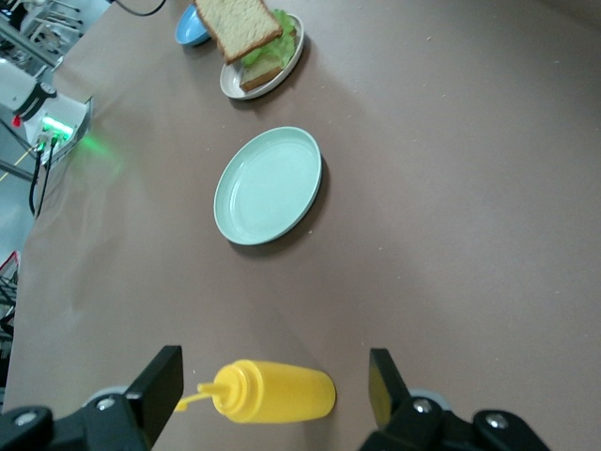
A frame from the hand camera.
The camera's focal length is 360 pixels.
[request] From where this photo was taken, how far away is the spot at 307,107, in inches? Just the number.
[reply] 23.7
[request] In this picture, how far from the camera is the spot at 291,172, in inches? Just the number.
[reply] 21.7
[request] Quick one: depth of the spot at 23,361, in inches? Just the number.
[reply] 30.0
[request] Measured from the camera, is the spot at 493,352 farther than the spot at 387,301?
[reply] no
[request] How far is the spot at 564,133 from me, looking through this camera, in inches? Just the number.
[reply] 14.7
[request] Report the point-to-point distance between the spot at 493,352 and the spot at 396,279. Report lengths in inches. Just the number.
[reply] 4.6
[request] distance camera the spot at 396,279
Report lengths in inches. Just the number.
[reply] 16.0
